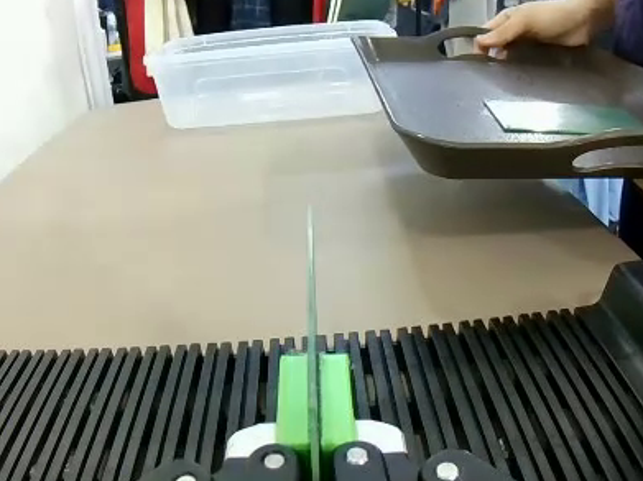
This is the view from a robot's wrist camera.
[request] How far is the spot at x=517, y=196 from where the picture was taken in cm? Number only.
[reply] 48.0
[request] From this vantage point, how far off is the spot at x=107, y=163 in cm? Number only.
[reply] 65.8
[request] Of the spot at x=380, y=204 and the spot at x=134, y=289, which sits deeper in the scene?
[reply] spot at x=380, y=204
[request] How far does the spot at x=313, y=210 lie from the point of view of this shot in cm? Number only.
[reply] 48.3
[request] What is the depth value of the spot at x=313, y=388 in cm? Number only.
[reply] 12.9
